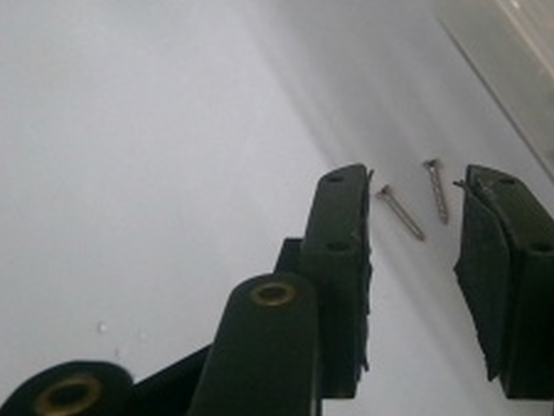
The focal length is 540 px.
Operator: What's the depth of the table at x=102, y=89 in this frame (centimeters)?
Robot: Around 22.9 cm.
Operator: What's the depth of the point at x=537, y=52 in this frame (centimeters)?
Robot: Around 19.9 cm.
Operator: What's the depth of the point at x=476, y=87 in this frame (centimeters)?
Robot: Around 20.0 cm.
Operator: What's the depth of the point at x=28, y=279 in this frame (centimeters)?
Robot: Around 21.3 cm.
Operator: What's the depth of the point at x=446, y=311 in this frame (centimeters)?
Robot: Around 18.2 cm.
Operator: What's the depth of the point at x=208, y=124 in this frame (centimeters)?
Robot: Around 21.7 cm.
